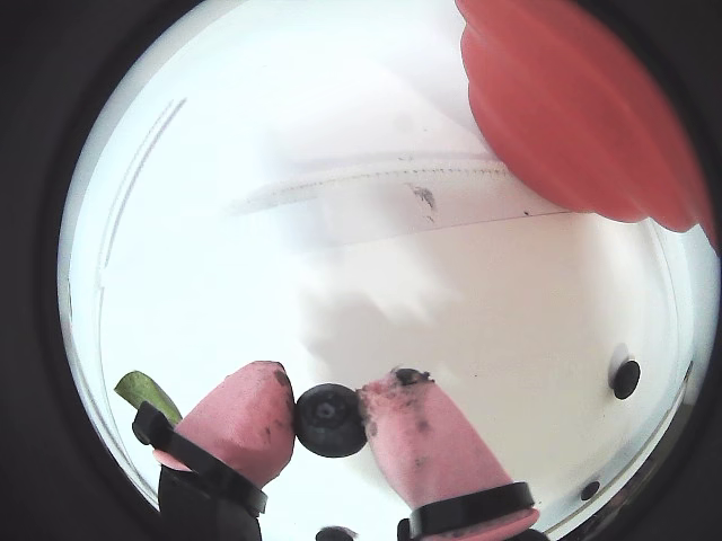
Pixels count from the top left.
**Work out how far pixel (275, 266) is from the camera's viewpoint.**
14.0 cm

